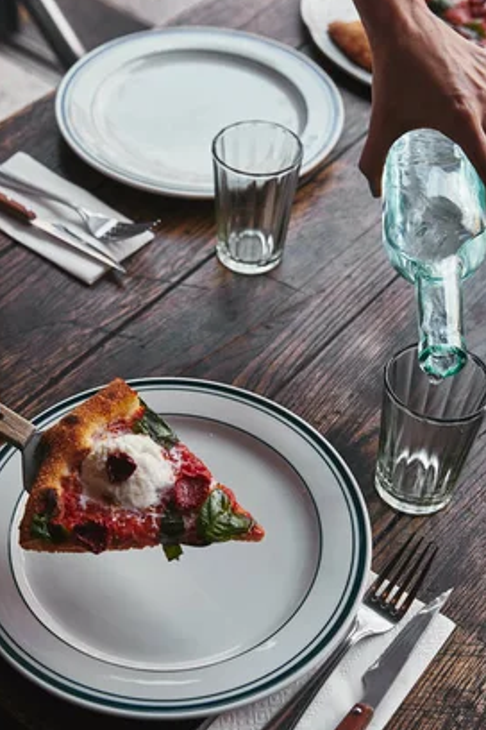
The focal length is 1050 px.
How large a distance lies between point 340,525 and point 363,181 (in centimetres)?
62

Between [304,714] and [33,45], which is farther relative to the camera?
[33,45]

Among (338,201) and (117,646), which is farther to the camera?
(338,201)

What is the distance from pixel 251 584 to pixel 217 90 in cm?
86

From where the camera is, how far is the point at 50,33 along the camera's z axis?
2.05 m

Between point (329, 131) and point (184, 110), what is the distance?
0.71ft

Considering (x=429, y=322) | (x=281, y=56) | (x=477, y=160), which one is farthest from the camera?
(x=281, y=56)

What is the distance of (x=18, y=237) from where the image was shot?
1.38 m

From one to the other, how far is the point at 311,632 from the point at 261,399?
0.29 metres

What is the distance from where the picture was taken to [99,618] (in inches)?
38.9

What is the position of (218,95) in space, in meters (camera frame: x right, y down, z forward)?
(-0.04, -0.40, 1.60)

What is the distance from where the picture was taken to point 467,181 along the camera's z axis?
1254mm

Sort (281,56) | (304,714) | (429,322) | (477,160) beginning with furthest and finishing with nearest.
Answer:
(281,56), (477,160), (429,322), (304,714)

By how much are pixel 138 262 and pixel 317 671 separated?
62 cm

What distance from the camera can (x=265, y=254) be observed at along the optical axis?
4.51ft

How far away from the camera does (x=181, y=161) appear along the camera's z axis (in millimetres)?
1481

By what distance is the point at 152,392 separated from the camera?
1168mm

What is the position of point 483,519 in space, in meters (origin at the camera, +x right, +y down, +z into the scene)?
(0.26, 0.16, 1.11)

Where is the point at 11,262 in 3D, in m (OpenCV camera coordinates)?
(-0.30, -0.13, 1.35)

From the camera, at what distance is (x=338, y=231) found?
144 cm

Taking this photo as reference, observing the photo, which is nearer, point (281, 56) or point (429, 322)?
point (429, 322)

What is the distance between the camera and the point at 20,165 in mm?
1457

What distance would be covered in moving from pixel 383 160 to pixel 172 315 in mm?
338
